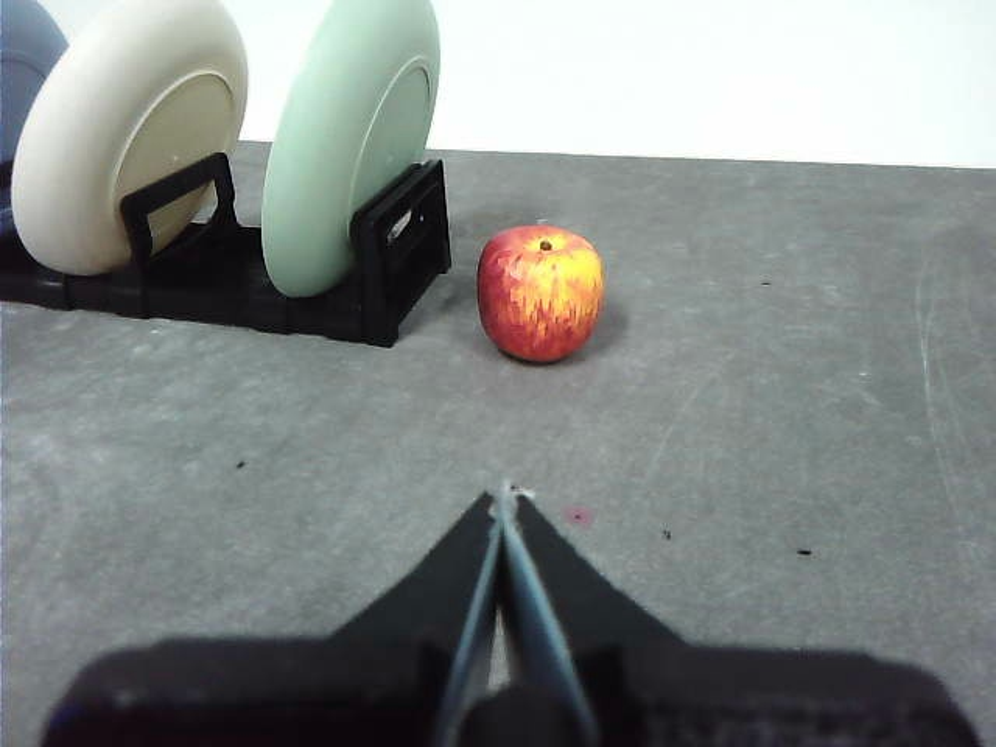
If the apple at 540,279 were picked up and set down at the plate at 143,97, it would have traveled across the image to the left.
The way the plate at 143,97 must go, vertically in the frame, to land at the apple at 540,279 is down.
